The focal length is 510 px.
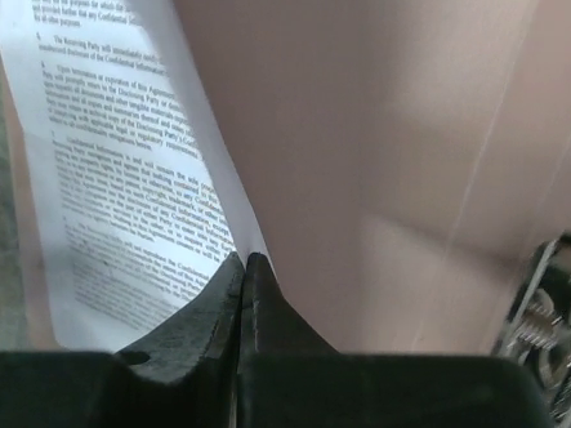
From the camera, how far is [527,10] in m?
0.133

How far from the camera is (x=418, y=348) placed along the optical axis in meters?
0.187

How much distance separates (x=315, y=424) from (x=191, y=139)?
183 millimetres

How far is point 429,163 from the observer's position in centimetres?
16.0

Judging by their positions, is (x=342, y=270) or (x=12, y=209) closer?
(x=342, y=270)

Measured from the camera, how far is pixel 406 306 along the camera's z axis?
0.601 ft

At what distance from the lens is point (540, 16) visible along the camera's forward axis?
132 mm

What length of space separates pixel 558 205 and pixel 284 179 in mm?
90

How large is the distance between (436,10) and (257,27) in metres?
0.060

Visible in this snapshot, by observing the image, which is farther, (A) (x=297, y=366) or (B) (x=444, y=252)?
(B) (x=444, y=252)

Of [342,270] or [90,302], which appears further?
[90,302]

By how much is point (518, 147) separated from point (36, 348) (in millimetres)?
327

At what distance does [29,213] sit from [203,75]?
160 mm

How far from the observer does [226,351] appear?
8.2 centimetres

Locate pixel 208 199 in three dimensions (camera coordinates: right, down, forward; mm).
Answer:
(-32, -6, 211)

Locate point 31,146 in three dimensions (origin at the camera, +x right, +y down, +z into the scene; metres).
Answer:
(-0.135, -0.036, 0.263)

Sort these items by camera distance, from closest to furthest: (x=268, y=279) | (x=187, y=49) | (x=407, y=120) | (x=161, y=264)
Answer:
(x=268, y=279) → (x=407, y=120) → (x=187, y=49) → (x=161, y=264)

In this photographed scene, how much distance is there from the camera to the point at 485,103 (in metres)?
0.146

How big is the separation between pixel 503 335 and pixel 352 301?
0.173 ft

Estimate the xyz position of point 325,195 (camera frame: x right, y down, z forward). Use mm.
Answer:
(14, -7, 183)

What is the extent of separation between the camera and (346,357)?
0.113ft

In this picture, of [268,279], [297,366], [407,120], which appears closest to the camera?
[297,366]

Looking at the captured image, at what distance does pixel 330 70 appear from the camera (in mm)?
165
